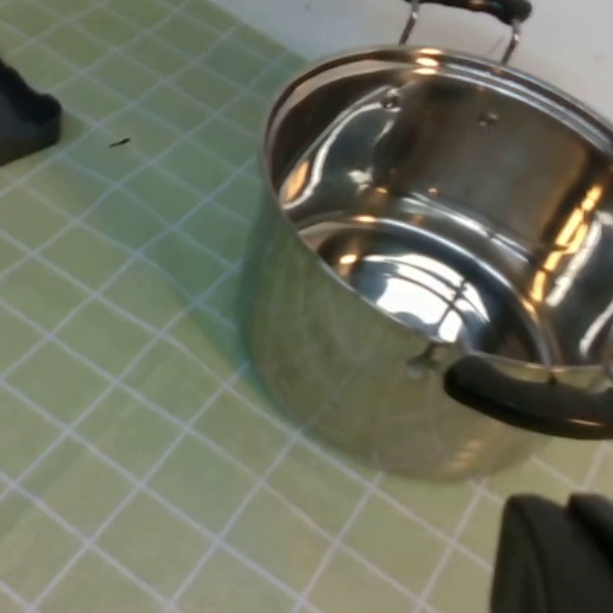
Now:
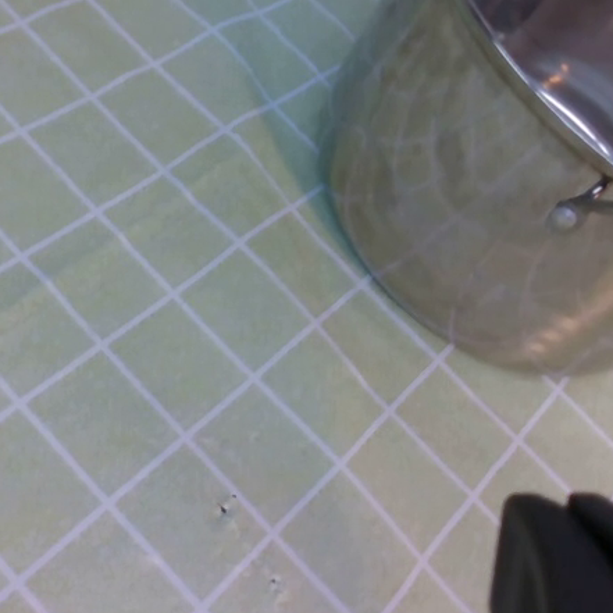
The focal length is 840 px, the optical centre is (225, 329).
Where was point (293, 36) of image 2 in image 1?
[206, 240]
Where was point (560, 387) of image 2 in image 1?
[482, 486]
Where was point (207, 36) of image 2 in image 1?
[134, 260]
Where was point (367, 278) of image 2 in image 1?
[300, 430]
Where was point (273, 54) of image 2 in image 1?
[191, 260]
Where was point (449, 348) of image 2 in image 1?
[379, 474]
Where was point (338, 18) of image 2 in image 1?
[240, 214]
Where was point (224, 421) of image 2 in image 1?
[198, 584]
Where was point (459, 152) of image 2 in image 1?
[330, 334]
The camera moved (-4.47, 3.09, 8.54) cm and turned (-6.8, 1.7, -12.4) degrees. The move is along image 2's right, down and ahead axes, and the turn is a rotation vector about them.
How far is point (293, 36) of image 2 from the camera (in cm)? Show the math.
Same point in image 1: (206, 240)
Lens distortion: small
Without the rotation = (206, 240) rotated by (6.8, -1.7, 12.4) degrees = (211, 133)
Disparity in y = 133 - 36 = 97 px
Pixels from centre = 133 - 329 = -196 px
Depth = (focal length · move down - pixels from centre · move ahead) / disparity = (840 · 3.09 - (-196) · 8.54) / 97 = (2595.6 - (-1673.84)) / 97 = 4269.44 / 97 = 44.0 cm
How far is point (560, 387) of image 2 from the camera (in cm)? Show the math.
Same point in image 1: (482, 486)
Lens distortion: small
Without the rotation = (482, 486) rotated by (6.8, -1.7, 12.4) degrees = (423, 432)
Disparity in x = 423 - 560 = -137 px
Pixels from centre = 423 - 225 = 198 px
Depth = (focal length · move right - pixels from centre · move ahead) / disparity = (840 · (-4.47) - 198 · 8.54) / (-137) = (-3754.8 - 1690.92) / (-137) = -5445.72 / (-137) = 39.7 cm
